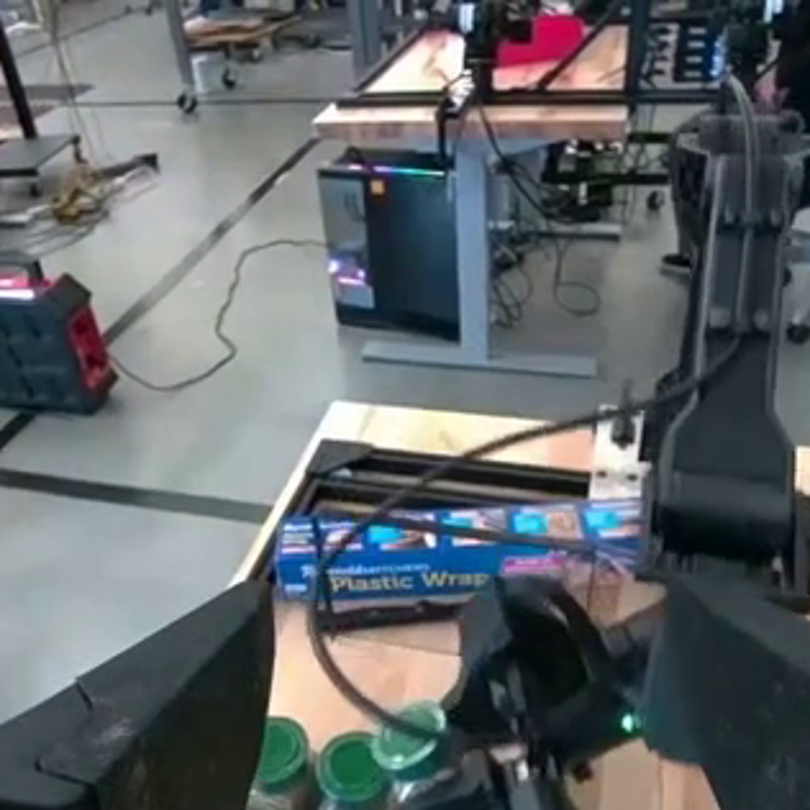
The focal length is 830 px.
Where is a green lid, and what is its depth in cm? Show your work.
Position in the image: (349, 772)
Endpoints: (337, 740), (364, 806)
Size in pixels = √((364 − 337)² + (806 − 740)²) = 71 px
Actual size ≈ 4.0 cm
Depth = focal length × actual size / size in pixels = 830 × 4.0 / 71 = 46.8 cm
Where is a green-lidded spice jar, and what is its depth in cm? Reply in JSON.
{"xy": [413, 767], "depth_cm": 45.0}
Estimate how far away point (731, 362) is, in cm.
42.8
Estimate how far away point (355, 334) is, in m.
2.833
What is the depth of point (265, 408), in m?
2.517
